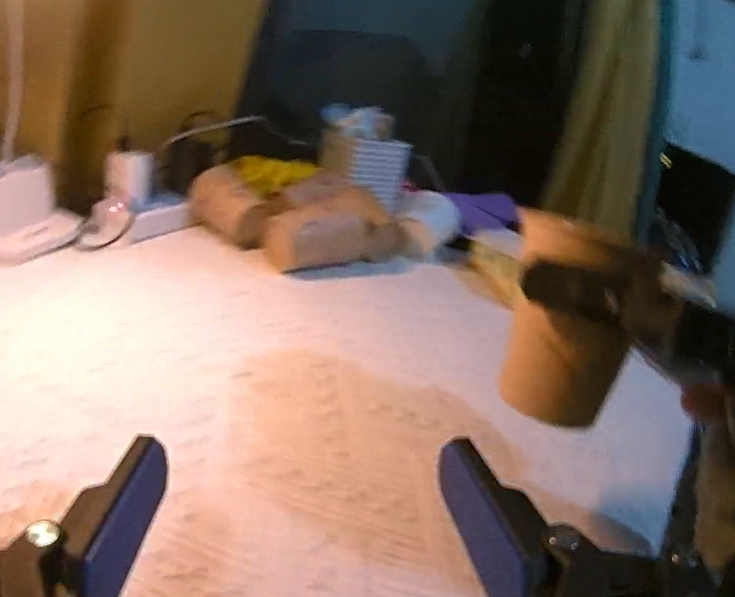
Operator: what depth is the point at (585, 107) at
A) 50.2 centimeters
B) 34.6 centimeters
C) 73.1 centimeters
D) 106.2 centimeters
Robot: D) 106.2 centimeters
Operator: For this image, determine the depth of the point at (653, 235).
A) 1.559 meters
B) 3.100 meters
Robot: A) 1.559 meters
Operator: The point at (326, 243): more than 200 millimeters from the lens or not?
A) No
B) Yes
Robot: B) Yes
